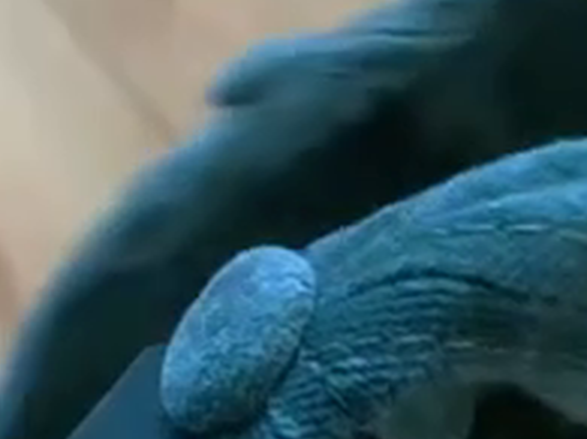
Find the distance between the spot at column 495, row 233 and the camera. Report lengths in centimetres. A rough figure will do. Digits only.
9
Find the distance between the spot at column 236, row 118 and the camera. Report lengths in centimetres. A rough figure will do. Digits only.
14
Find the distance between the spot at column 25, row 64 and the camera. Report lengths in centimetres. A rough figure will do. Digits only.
32
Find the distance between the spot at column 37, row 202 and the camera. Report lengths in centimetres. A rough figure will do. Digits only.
32
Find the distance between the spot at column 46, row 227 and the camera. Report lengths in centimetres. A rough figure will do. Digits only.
32
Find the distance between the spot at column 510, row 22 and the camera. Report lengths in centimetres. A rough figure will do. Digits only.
14
